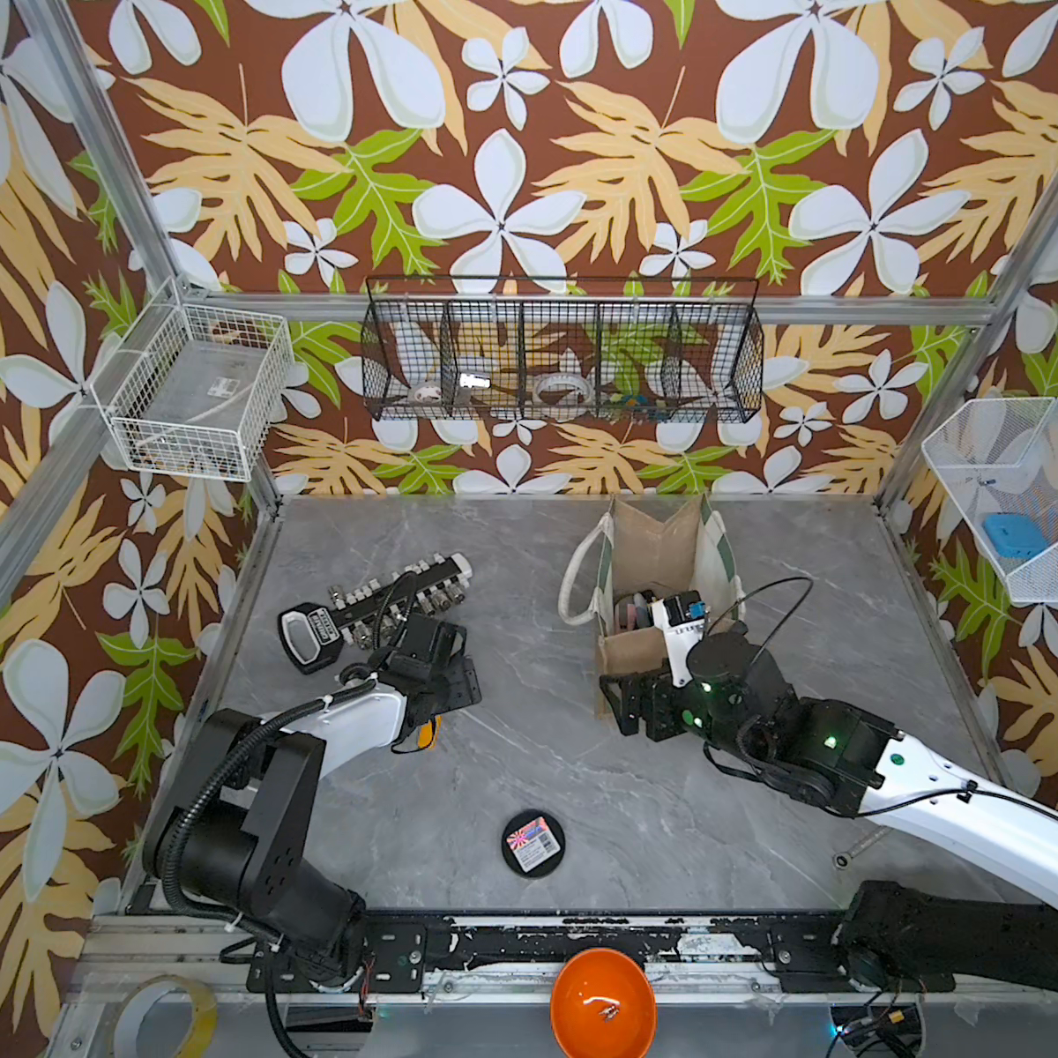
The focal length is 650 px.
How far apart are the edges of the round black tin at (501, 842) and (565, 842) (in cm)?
8.2
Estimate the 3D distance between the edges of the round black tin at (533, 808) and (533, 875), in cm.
7.8
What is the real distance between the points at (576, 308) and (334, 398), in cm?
43.7
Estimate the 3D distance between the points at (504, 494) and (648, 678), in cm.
69.0
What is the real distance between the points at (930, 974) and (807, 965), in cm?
16.5
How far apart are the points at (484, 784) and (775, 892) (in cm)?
39.6
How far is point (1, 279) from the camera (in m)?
0.644
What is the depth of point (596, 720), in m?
0.946
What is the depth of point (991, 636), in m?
0.984
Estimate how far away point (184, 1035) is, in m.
0.671
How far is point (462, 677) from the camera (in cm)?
86.5
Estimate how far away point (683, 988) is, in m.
0.747
